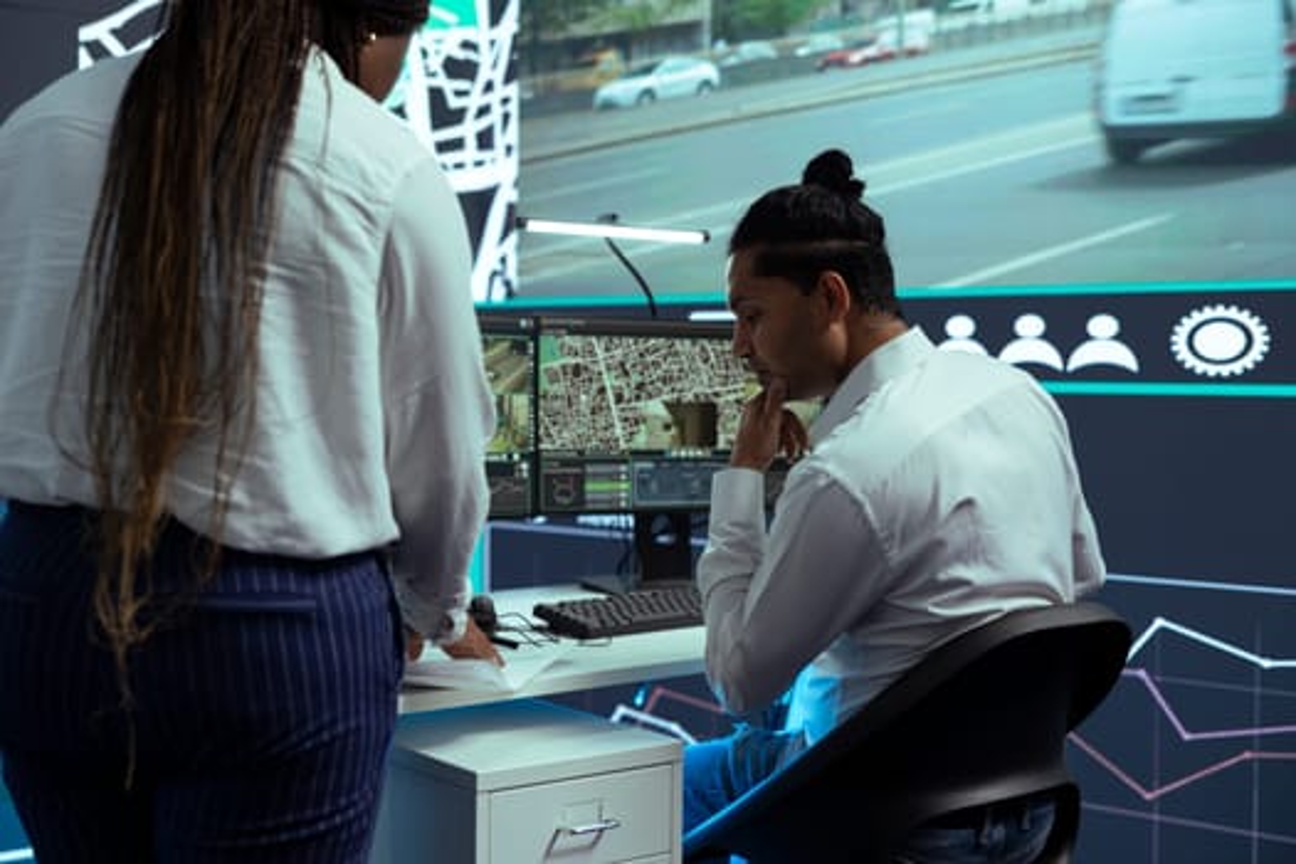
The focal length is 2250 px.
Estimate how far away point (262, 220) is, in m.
2.621
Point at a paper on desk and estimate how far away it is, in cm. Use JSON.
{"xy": [485, 667], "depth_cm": 362.7}
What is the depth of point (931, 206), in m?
5.317
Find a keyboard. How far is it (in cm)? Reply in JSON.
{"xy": [623, 613], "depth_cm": 403.6}
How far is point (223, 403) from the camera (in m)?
2.595
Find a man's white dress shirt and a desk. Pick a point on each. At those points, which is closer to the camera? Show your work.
Man's white dress shirt: pixel (892, 531), depth ≈ 314.7 cm
Desk: pixel (578, 657), depth ≈ 381.5 cm
Depths: 314.7 < 381.5
Closer: man's white dress shirt
